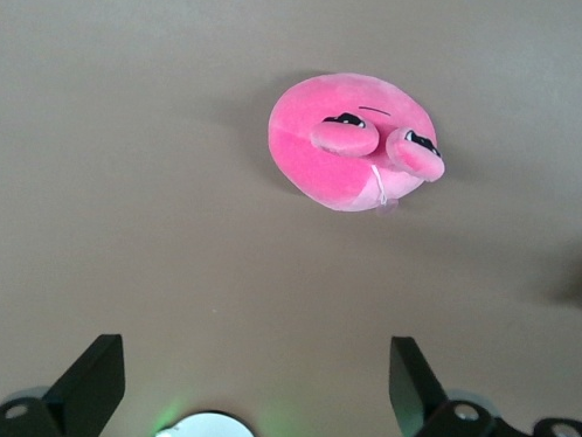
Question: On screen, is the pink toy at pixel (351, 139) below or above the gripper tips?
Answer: The pink toy at pixel (351, 139) appears above the gripper tips in the photo.

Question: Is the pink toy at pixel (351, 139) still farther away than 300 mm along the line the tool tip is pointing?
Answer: no

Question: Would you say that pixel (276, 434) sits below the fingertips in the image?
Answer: Yes.

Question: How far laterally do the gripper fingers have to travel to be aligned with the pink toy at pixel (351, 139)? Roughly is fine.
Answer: 66 mm right or so.

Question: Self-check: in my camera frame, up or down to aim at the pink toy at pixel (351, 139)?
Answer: Up in the wrist-cam view.

